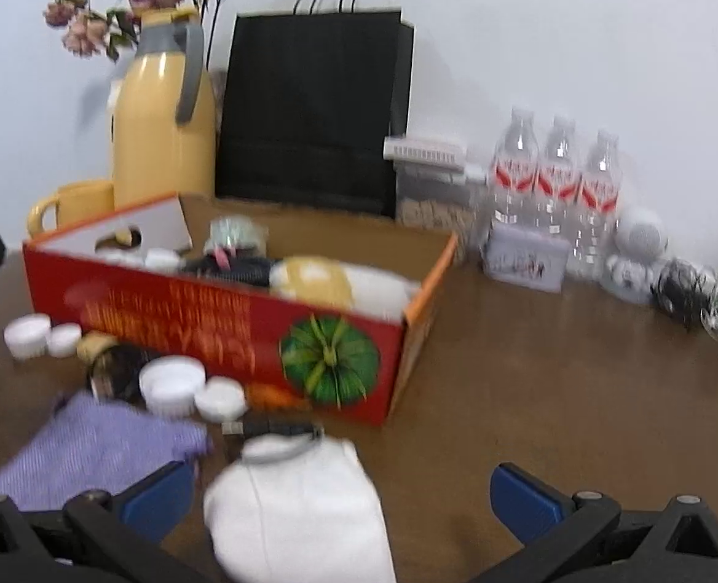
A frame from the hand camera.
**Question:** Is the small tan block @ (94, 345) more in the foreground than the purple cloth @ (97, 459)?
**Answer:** Nope.

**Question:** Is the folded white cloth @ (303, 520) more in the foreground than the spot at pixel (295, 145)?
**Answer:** Yep.

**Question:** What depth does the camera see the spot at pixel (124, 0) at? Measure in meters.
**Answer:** Approximately 0.691 meters.

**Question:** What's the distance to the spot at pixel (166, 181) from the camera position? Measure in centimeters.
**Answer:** Approximately 51.9 centimeters.

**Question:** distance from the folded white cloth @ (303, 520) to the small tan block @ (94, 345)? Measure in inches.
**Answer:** Approximately 8.2 inches.

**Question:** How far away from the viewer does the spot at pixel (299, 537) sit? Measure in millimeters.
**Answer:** Approximately 162 millimeters.

